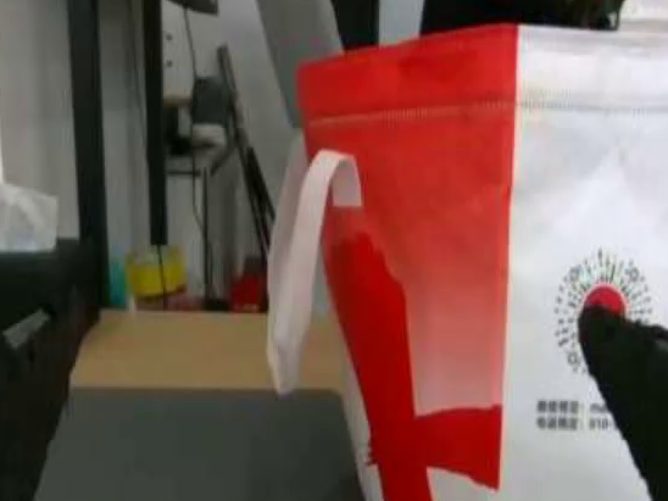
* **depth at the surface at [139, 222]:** 147 centimetres
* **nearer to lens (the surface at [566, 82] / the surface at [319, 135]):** the surface at [566, 82]
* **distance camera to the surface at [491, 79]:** 28 centimetres
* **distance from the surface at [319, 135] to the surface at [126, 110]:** 113 centimetres
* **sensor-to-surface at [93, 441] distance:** 57 centimetres
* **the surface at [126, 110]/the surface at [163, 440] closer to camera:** the surface at [163, 440]
